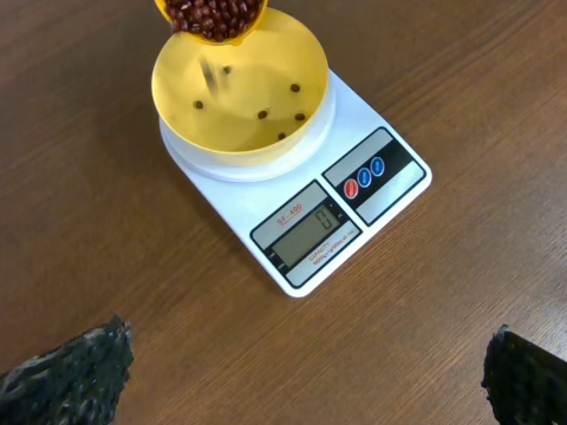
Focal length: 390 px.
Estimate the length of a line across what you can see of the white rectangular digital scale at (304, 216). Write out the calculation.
True size ≈ 15.1 cm
Edges: (223, 218), (360, 98)
Size in pixels = sqrt((360 - 223)^2 + (218 - 98)^2) = 182 px
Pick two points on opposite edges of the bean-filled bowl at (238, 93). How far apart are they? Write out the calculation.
True size ≈ 11.7 cm
Edges: (160, 115), (327, 69)
Size in pixels = sqrt((327 - 160)^2 + (115 - 69)^2) = 173 px
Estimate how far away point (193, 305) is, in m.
0.292
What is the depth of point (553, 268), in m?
0.302
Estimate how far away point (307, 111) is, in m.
0.292
